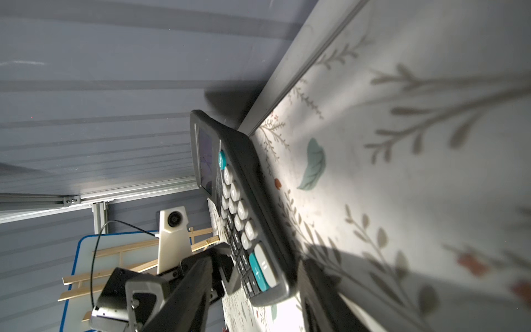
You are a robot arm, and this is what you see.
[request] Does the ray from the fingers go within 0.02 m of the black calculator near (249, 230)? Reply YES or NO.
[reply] YES.
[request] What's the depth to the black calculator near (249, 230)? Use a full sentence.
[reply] The black calculator near (249, 230) sits 0.11 m from the camera.
